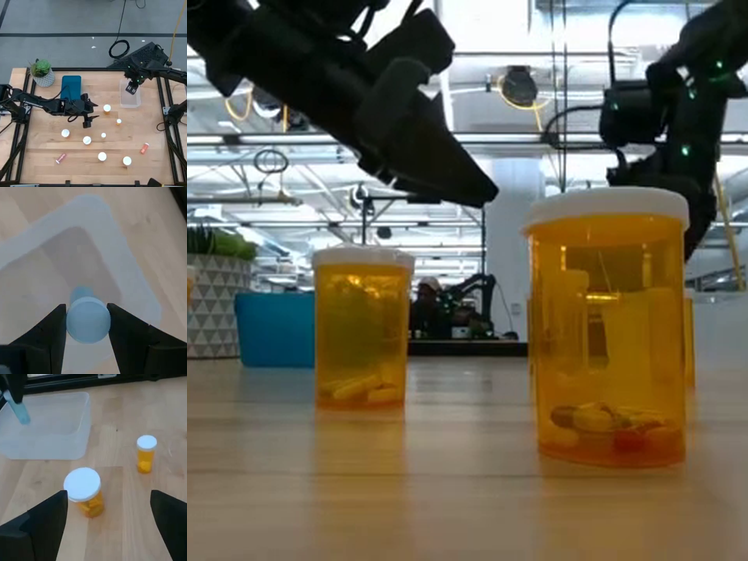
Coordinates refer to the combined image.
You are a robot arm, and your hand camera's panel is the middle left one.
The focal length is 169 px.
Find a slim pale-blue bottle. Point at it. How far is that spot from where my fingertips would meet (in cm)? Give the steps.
Where the fingertips would meet: at (85, 309), depth ≈ 10.9 cm
Slim pale-blue bottle: at (88, 319), depth ≈ 9.4 cm
Forward = object depth - fingertip depth = 9.4 - 10.9 = -1.5 cm
Right of the fingertips ≈ 0.0 cm
Down from the fingertips ≈ 0.3 cm
Total distance = √(forward² + right² + down²) = √((-1.5)² + 0.0² + 0.3²) = 1.5 cm
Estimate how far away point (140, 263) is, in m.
0.200
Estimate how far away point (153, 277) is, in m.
0.203
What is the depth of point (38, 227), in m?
0.190
